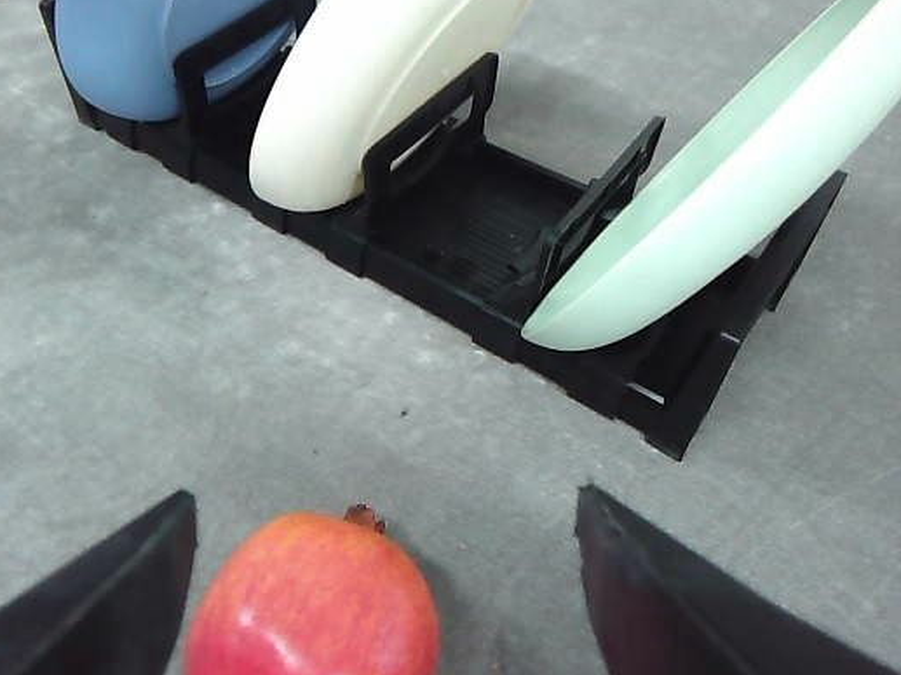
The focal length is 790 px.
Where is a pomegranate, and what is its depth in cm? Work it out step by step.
Position in the image: (314, 632)
Endpoints: (192, 626), (438, 626)
Size in the image = 438 − 192 = 246 px
Actual size ≈ 7.6 cm
Depth = focal length × actual size ÷ size in the image = 790 × 7.6 ÷ 246 = 24.4 cm
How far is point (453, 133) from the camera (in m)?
0.435
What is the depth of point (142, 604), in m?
0.100
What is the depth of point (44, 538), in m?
0.318
